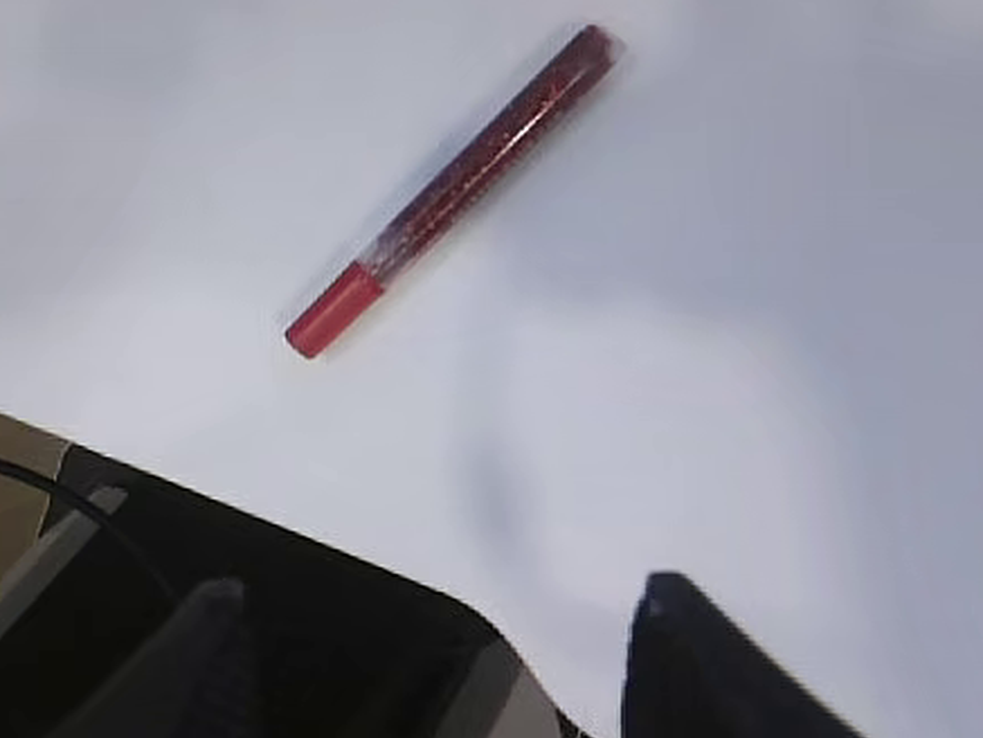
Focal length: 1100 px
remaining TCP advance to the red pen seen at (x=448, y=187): 22.2 cm
